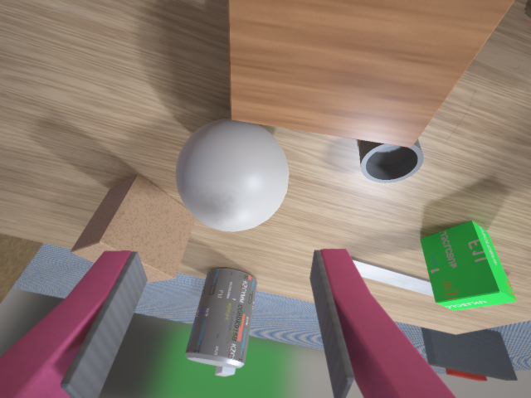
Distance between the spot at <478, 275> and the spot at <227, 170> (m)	0.199
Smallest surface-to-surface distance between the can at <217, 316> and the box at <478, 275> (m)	0.215
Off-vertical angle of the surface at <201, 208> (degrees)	67
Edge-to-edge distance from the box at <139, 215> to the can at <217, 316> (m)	0.107
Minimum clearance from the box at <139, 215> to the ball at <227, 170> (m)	0.070
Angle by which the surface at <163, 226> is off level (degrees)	90
